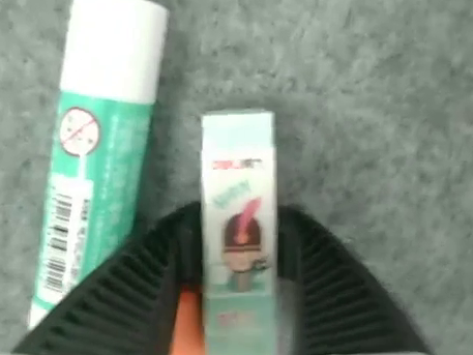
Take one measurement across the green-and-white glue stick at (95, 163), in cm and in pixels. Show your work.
Actual span ~ 1.8 cm
Edges: (51, 157), (141, 170)
Span in pixels = sqrt((141 - 51)**2 + (170 - 157)**2) = 91 px
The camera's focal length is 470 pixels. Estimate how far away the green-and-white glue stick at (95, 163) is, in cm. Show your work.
Distance from the camera = focal length * actual span / span in pixels = 470 * 1.8 / 91 = 9.3 cm
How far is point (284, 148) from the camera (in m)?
0.119
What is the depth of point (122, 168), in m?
0.097
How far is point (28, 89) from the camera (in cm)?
10.9
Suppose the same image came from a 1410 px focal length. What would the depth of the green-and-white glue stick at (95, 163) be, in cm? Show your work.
Distance from the camera = focal length * actual span / span in pixels = 1410 * 1.8 / 91 = 27.9 cm
